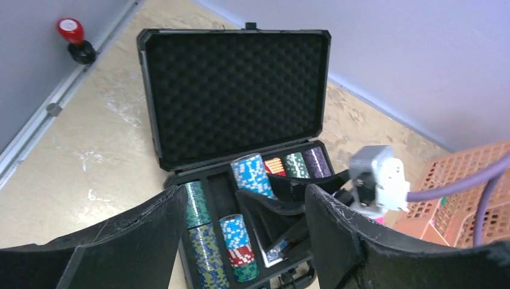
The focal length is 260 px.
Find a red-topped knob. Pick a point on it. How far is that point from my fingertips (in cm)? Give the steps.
Where the fingertips would meet: at (245, 190), depth: about 14.8 cm
Red-topped knob: at (70, 27), depth: about 42.0 cm
Ahead = object depth - fingertip depth = 42.0 - 14.8 = 27.2 cm
Right of the fingertips: about -30.3 cm
Down from the fingertips: about -22.1 cm
Total distance = sqrt(ahead^2 + right^2 + down^2) = sqrt(27.2^2 + (-30.3)^2 + (-22.1)^2) = 46.3 cm
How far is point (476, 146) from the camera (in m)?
0.777
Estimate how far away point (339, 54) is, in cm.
64.4
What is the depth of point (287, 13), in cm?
58.9
